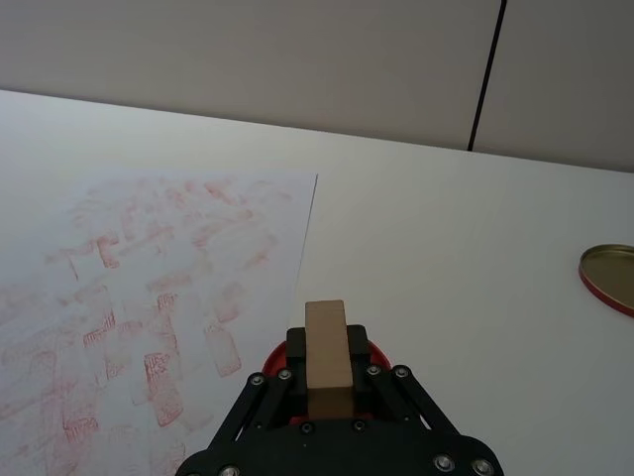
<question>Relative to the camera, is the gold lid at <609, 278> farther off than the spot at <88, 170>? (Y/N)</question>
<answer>N</answer>
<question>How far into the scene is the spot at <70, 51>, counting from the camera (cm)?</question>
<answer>48.9 cm or so.</answer>
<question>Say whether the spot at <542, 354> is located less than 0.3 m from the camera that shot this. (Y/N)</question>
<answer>Y</answer>
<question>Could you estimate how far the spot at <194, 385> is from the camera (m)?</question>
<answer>About 0.190 m.</answer>
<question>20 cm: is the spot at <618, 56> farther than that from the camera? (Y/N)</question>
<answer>Y</answer>
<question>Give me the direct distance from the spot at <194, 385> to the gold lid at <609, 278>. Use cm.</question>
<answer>Around 25.7 cm, point to point.</answer>
